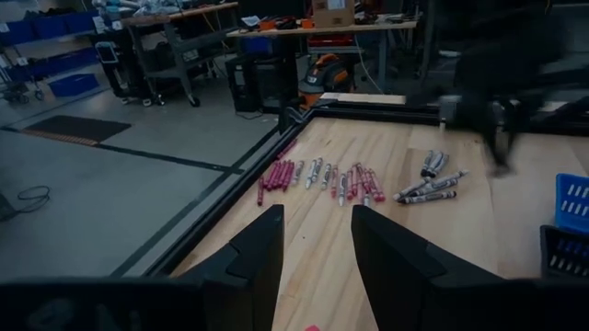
Query: Would cropping away the right half of the photo leave the part of the black basket at (563, 244) in it?
a) yes
b) no
Result: b
Query: Would a gripper entering from the right border of the photo reach the black basket at (563, 244) sooner than one entering from the left border?
a) yes
b) no
Result: a
